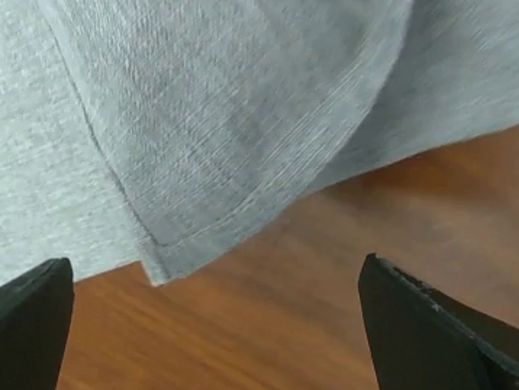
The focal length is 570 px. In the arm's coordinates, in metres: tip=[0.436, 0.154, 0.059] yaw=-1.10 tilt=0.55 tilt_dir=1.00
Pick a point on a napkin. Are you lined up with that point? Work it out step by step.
Napkin: pixel (108, 32)
Spot straight below the gripper: (223, 254)
Error right in the image ≈ -0.026 m
Error up in the image ≈ 0.058 m
Image right, in the arm's axes = (cos(yaw), sin(yaw)) = (cos(-1.10), sin(-1.10)) = (0.454, -0.891)
Image up, in the arm's axes = (-sin(yaw), cos(yaw)) = (0.891, 0.454)
Move = error right · image right + error up · image up = -0.026 · (0.454, -0.891) + 0.058 · (0.891, 0.454) = (0.040, 0.049) m
Target = tip + move = (0.436, 0.154) + (0.040, 0.049) = (0.476, 0.203) m
Distance to move = √(0.040² + 0.049²) = 0.063 m
Lined up (within 0.02 m)? 0.063 ≥ 0.02, so no
